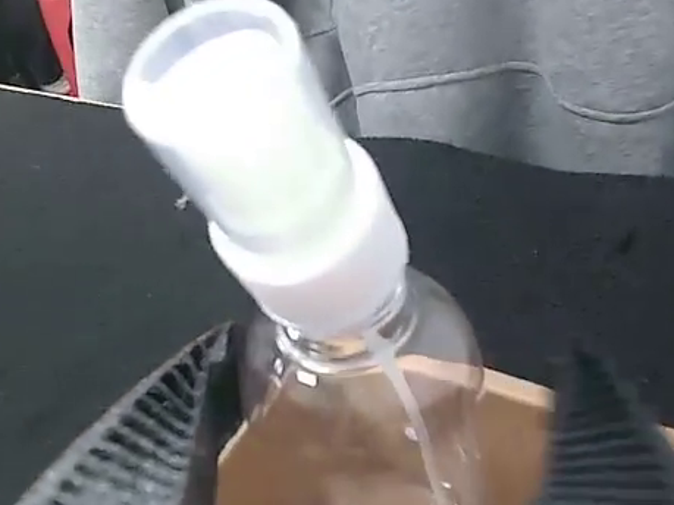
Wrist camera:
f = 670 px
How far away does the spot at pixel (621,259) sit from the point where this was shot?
22.2cm, roughly.
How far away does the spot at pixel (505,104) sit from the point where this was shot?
36.9cm, roughly.
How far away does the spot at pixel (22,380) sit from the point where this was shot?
24.3cm, roughly.
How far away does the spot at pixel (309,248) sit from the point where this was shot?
8.7cm, roughly.
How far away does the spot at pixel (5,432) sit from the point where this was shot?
22.9cm, roughly.
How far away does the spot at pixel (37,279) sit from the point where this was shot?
28.0cm, roughly.
